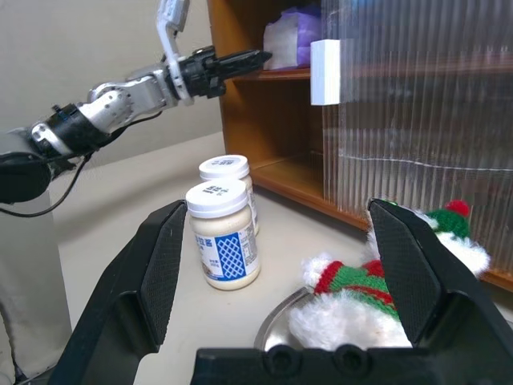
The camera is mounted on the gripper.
Q1. If a pointer landed on the toy @ (351, 310) when it was meant for the white bottle @ (221, 220), which direction would correct it, right or left?
A. right
B. left
A1. B.

Q2. If a zoomed-in crop is centered on the toy @ (351, 310) and I want it on the white bottle @ (221, 220) instead, which way do I slide the crop, right or left?
A. left
B. right
A2. A.

